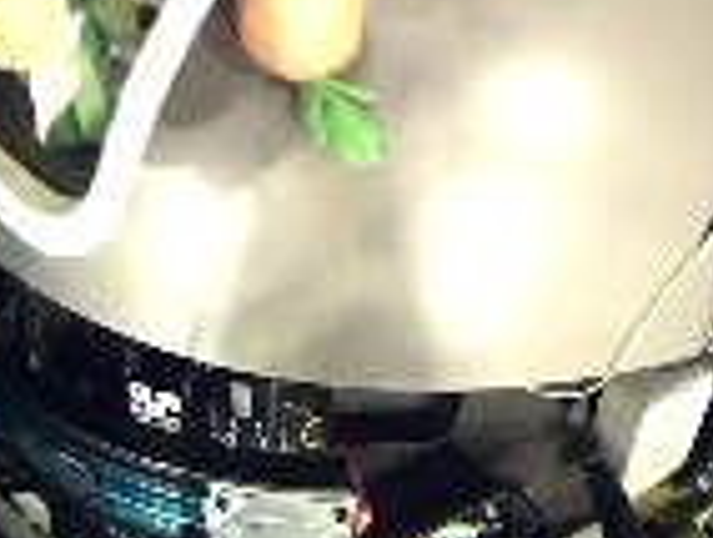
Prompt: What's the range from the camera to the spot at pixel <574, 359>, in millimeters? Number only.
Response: 436

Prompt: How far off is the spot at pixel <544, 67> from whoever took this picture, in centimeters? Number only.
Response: 27.9

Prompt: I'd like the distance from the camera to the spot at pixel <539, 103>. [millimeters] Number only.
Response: 294

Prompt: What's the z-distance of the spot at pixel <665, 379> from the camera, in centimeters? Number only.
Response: 124.9

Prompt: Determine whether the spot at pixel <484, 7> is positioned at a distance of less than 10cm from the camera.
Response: no

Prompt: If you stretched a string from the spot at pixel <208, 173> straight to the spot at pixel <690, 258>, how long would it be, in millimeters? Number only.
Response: 591

